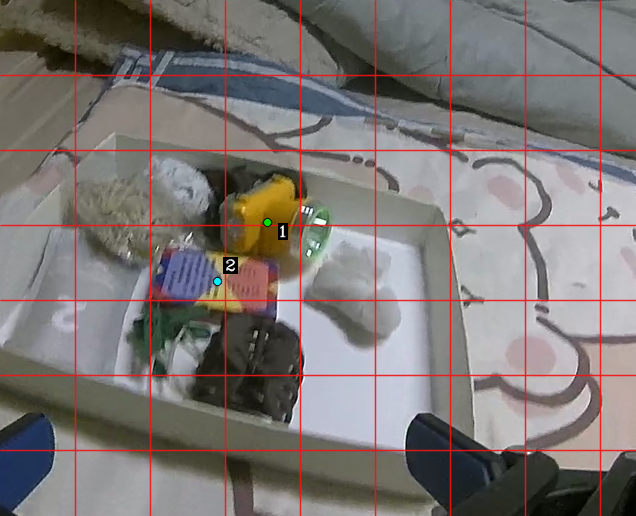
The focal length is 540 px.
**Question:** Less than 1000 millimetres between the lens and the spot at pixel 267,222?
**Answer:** Yes

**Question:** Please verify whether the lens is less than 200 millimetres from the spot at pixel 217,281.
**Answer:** No

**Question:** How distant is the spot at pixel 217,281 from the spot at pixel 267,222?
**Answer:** 68 millimetres

